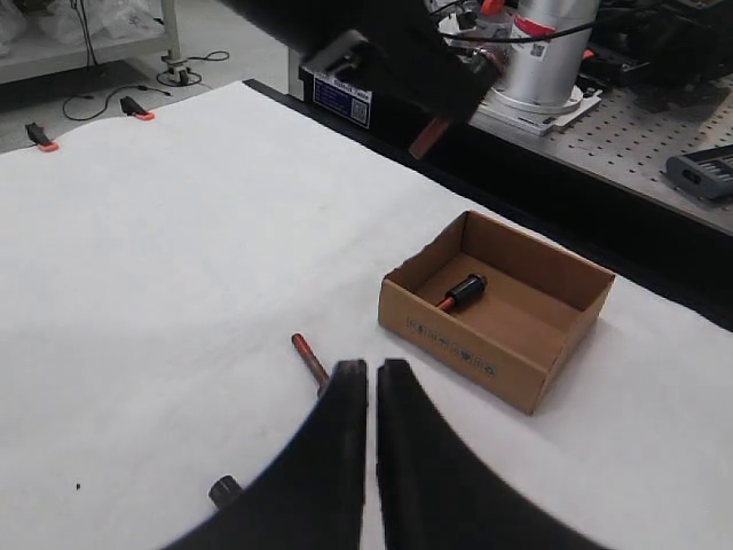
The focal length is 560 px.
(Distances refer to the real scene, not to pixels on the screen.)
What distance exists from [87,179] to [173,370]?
0.32 m

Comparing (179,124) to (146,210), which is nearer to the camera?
(146,210)

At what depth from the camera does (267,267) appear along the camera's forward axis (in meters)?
0.55

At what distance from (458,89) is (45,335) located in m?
0.39

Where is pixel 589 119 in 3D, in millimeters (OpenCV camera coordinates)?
(289, -172, 746)

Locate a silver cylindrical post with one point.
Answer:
(551,47)

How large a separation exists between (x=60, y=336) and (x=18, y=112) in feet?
7.73

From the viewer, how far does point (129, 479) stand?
374 mm

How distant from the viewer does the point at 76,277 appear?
520mm

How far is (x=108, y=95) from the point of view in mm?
2576

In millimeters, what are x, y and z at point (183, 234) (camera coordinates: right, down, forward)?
(-195, -16, 582)

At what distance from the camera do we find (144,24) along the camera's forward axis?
2.67 metres

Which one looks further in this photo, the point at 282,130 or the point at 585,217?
the point at 282,130

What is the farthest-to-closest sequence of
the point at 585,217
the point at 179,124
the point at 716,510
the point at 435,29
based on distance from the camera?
the point at 179,124
the point at 585,217
the point at 716,510
the point at 435,29

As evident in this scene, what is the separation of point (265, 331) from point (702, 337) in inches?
15.71

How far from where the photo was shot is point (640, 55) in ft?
2.80

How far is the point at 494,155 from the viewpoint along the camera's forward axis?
0.71m

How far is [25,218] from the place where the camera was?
0.58m
